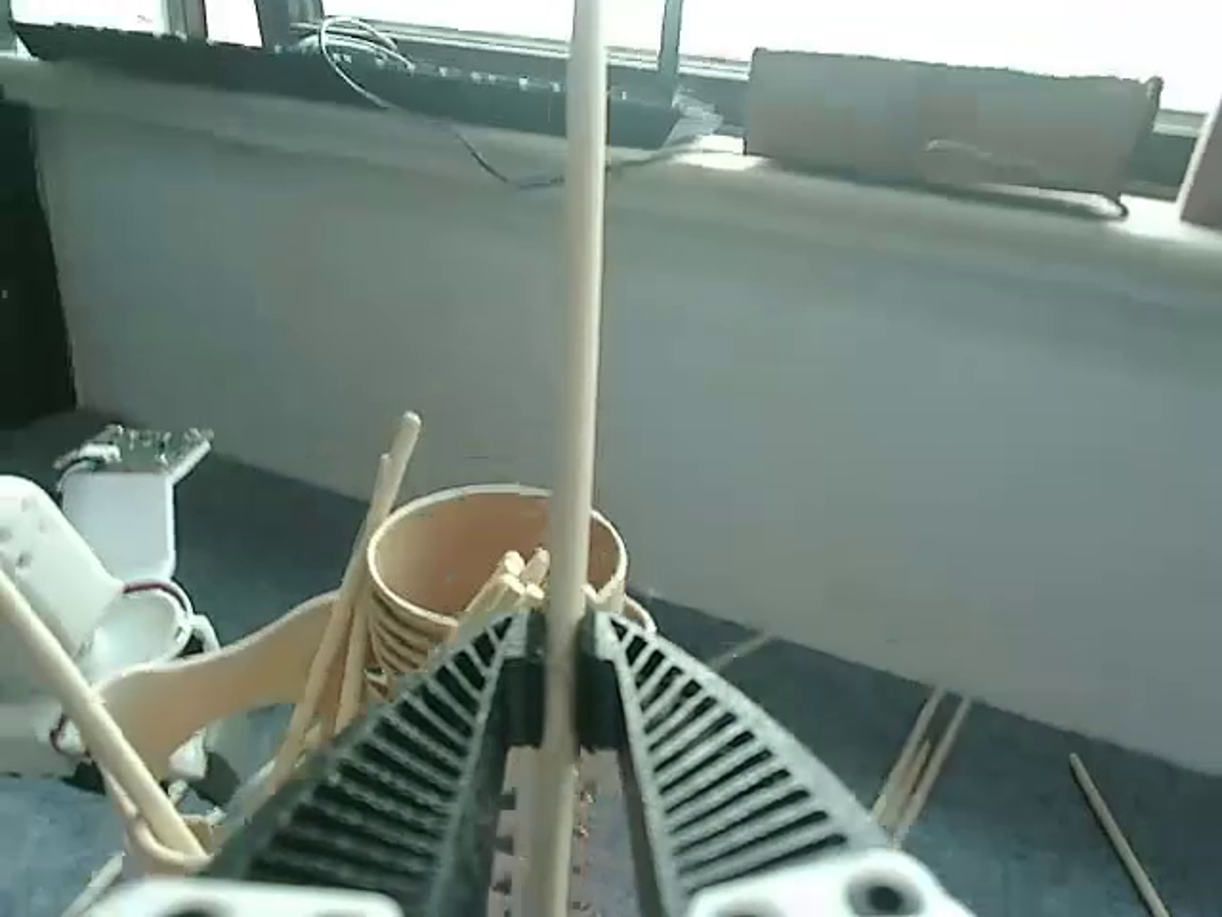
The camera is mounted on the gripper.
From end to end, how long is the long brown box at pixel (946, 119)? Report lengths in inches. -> 7.3
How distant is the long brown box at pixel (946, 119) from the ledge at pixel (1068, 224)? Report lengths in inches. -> 3.0
